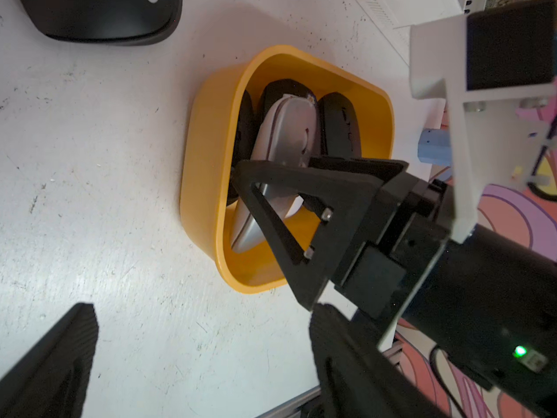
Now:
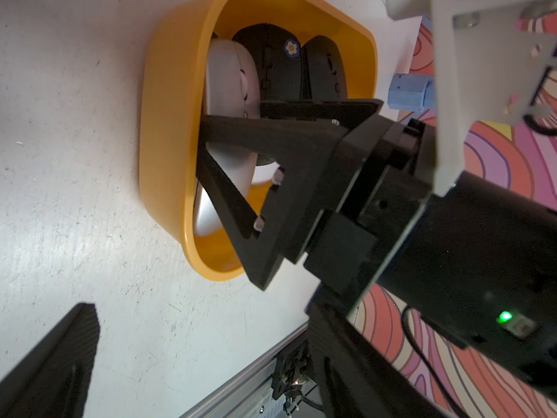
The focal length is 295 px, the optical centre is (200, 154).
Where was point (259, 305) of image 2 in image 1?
[282, 345]
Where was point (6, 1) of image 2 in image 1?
[102, 67]
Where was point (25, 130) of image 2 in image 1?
[103, 156]
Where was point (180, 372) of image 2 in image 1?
[203, 396]
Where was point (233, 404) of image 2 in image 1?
out of view
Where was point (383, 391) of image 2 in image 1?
on the gripper
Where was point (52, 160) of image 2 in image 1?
[118, 180]
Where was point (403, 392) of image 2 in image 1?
on the gripper
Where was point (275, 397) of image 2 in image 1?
out of view
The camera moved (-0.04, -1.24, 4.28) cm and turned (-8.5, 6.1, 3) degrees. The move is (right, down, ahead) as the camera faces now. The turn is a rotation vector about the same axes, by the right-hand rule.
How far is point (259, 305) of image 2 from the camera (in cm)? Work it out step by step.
Match in image 1: (282, 345)
Lens distortion: small, but non-square pixels can throw off triangulation
Depth by eye ≈ 35.6 cm
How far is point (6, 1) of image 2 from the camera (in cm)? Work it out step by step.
Match in image 1: (102, 67)
Lens distortion: small, but non-square pixels can throw off triangulation
Depth by eye ≈ 12.9 cm
